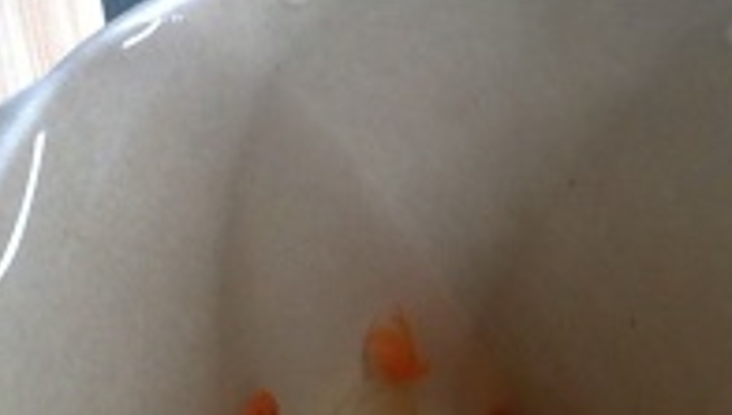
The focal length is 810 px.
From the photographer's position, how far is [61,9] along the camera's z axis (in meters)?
0.486

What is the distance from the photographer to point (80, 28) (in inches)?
19.57

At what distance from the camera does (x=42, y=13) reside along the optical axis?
474 millimetres

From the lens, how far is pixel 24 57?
452 millimetres

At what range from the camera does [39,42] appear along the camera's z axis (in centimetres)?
46.6

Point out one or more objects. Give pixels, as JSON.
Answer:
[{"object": "tan paper cup", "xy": [685, 226]}]

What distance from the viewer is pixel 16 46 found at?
450mm
